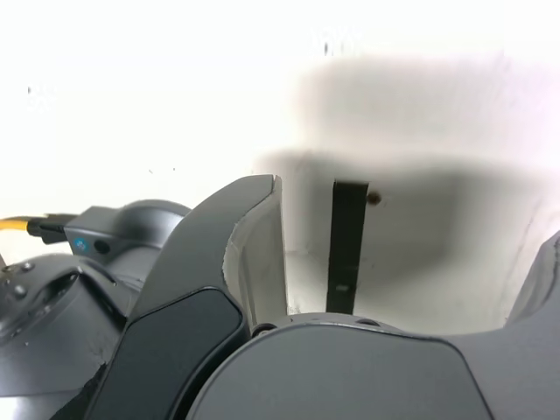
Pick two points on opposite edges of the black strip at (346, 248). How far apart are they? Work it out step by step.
Physical size ≈ 2.0 cm
Endpoints: (329, 247), (360, 249)
Size in pixels = √((360 − 329)² + (249 − 247)²) = 31 px
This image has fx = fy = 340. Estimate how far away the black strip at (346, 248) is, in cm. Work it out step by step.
Distance = focal length × physical size ÷ size in pixels = 340 × 2.0 ÷ 31 = 21.9 cm
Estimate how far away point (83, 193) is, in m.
0.24
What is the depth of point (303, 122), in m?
0.19
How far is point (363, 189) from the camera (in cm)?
20.0
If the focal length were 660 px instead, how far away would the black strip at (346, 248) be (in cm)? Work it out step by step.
Distance = focal length × physical size ÷ size in pixels = 660 × 2.0 ÷ 31 = 42.6 cm
